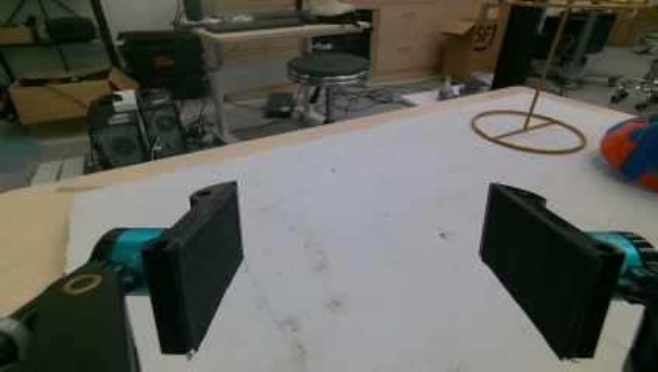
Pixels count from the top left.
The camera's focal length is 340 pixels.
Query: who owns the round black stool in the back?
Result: The photo doesn't show who owns the stool, so I can't tell.
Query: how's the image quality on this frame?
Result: A bit soft and grainy.
Query: Find the distance between pixel (50, 276) and the camera. Measure in m. Tell me briefly.
Result: I'd say 0.29 meters.
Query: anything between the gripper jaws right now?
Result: No, they're open and empty.
Query: Could you figure out which of pixel (19, 123) and pixel (439, 272) is farther away? Tell me briefly.
Result: I'd go with pixel (19, 123).
Query: I'd like the distance from the camera to pixel (152, 152). Measure in m. Tell me briefly.
Result: Its depth is about 1.47 meters.
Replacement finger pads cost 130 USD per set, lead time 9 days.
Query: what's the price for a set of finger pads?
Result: A set of finger pads costs 130 USD.
Query: the cardboard box at (466, 39) or pixel (317, 123) nearer to camera
Tell me briefly.
Result: Pixel (317, 123) is in front.
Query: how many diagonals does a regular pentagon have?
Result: A regular pentagon has five diagonals.
